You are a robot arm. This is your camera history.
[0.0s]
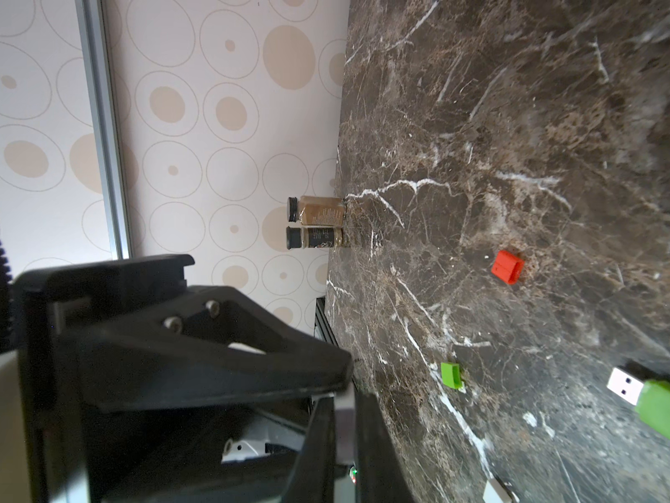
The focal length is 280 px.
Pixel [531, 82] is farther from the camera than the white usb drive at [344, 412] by 8.9 centimetres.
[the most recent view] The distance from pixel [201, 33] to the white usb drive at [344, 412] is 65.1 centimetres.
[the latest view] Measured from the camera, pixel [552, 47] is 16.4 centimetres away.
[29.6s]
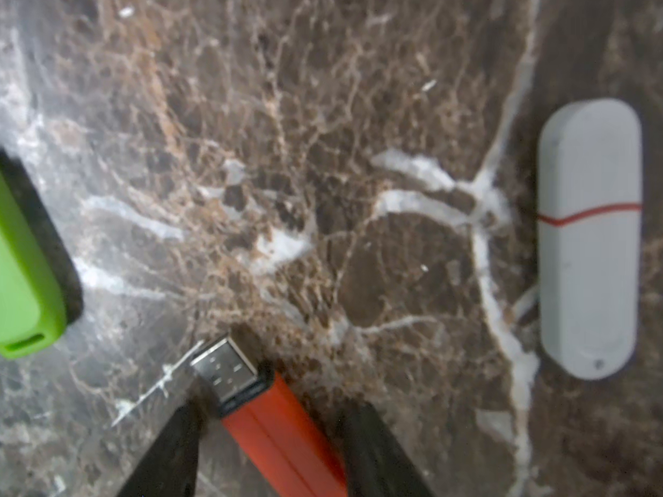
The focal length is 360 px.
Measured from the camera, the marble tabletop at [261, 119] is 7.6 centimetres away.
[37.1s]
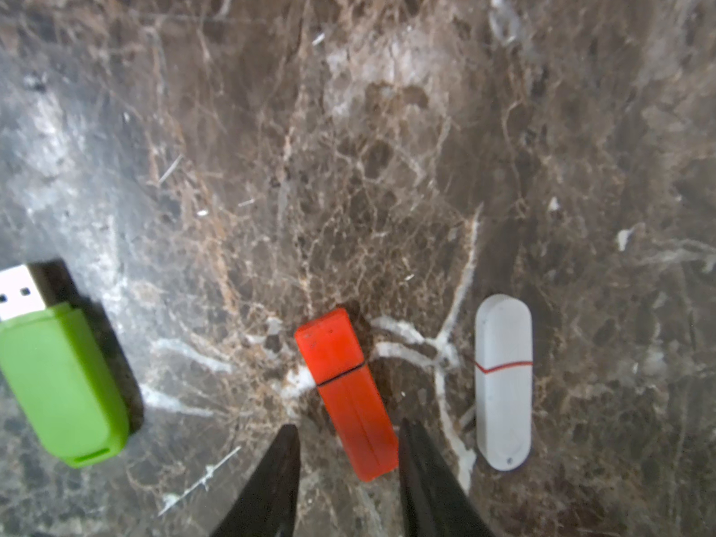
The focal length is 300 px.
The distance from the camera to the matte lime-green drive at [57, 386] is 7.9 centimetres.
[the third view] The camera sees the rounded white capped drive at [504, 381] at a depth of 10.2 centimetres.
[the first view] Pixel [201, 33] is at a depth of 52.3 centimetres.
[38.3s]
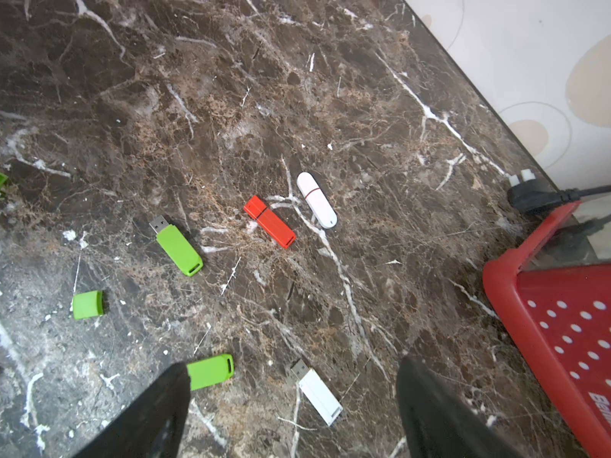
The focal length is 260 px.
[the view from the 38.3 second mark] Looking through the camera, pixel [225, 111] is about 26.4 centimetres away.
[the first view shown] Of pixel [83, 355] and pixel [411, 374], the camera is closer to pixel [83, 355].
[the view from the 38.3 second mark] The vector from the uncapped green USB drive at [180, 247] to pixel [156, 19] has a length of 23.5 centimetres.
